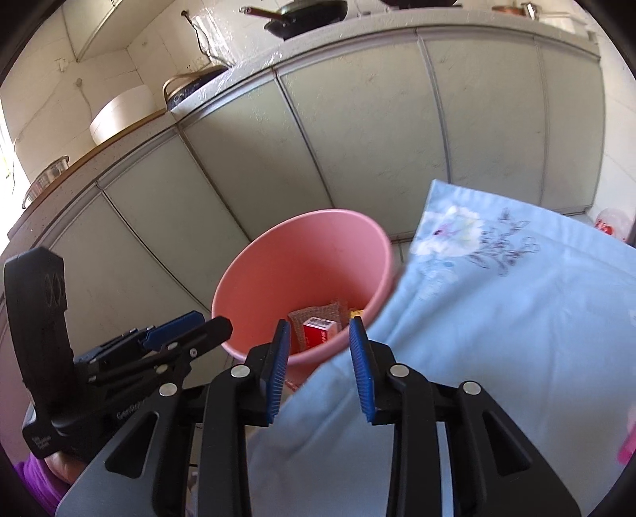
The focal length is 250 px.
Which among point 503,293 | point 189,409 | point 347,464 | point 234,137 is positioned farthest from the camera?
point 234,137

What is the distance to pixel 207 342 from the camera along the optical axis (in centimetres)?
14.2

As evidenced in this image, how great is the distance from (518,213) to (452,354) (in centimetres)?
17.7

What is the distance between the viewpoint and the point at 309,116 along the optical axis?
1.954 feet

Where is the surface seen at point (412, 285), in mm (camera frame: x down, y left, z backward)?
(21, -83, -207)

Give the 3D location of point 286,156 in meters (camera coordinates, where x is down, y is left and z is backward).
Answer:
(-0.321, 0.101, -0.695)

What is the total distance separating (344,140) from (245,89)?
1.061 ft

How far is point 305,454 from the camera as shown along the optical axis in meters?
0.138

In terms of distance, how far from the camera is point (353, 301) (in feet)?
1.391

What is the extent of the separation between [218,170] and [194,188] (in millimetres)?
108

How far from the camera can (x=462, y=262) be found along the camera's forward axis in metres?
0.200

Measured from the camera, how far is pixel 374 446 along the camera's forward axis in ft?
0.434

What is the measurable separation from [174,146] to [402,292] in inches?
30.78

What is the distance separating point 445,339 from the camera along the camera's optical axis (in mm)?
168

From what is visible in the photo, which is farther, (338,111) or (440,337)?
(338,111)

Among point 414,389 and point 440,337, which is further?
point 440,337

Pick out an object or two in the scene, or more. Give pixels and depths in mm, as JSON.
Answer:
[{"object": "carton", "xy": [320, 329], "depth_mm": 317}, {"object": "light blue flowered cloth", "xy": [496, 318], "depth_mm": 159}]

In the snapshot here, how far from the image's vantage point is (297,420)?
0.515ft
